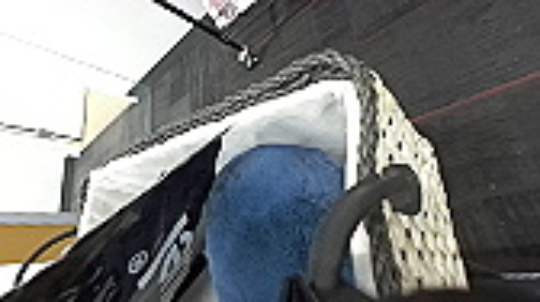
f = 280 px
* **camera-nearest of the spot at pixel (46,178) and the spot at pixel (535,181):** spot at pixel (535,181)
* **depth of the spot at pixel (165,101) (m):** 1.82
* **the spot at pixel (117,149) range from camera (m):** 2.26
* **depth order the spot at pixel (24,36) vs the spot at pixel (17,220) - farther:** spot at pixel (24,36)
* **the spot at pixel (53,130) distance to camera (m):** 2.55
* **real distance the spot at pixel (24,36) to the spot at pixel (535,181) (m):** 2.09
